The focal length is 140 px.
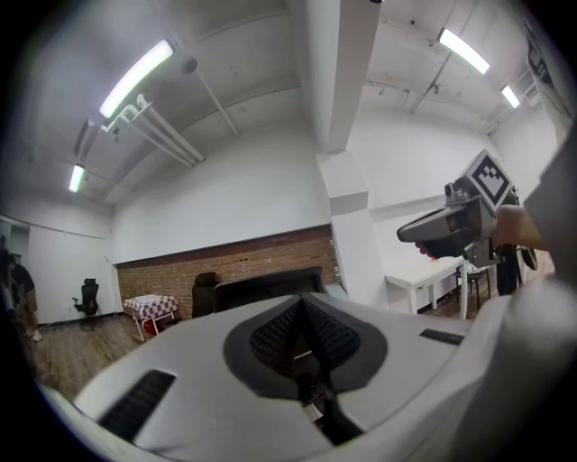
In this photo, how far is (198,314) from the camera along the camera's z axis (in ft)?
3.975

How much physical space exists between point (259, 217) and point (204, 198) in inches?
33.17

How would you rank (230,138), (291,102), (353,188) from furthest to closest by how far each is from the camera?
(230,138) > (291,102) > (353,188)

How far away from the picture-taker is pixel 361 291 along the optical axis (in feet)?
3.814

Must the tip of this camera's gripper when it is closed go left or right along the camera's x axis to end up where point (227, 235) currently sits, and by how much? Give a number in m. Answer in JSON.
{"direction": "left", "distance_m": 0.782}

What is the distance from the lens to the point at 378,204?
1360mm

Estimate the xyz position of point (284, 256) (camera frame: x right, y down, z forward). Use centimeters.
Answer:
(-11.8, 31.6, 147.8)

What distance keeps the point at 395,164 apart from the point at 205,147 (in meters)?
2.713

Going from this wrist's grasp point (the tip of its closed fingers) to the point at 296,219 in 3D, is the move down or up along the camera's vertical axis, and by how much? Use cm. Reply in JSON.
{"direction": "up", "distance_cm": 14.3}

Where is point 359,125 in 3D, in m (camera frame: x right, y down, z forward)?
(0.885, -1.418, 1.508)

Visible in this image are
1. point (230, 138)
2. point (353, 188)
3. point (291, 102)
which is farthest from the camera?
point (230, 138)

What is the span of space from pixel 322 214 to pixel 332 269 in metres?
0.604

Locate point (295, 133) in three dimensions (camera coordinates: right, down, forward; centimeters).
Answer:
(0.1, -125.6, 157.3)

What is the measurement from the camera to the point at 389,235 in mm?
1332

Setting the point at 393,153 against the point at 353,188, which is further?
the point at 393,153

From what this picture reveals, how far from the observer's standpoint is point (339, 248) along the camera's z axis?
49.46 inches

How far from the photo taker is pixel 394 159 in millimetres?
1404

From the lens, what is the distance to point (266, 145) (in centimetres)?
157.9

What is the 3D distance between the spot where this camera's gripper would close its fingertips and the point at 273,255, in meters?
1.427

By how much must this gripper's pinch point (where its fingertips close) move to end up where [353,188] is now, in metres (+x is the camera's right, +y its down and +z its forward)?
(0.538, -0.427, 1.067)

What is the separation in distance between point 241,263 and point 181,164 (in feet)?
6.199

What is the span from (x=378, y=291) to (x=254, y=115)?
99.87 inches

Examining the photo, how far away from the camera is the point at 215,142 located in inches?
66.19

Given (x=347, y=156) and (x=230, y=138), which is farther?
(x=230, y=138)

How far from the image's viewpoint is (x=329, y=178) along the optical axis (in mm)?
1217

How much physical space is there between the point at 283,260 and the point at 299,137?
154.0 centimetres

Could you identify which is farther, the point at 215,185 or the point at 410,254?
the point at 215,185
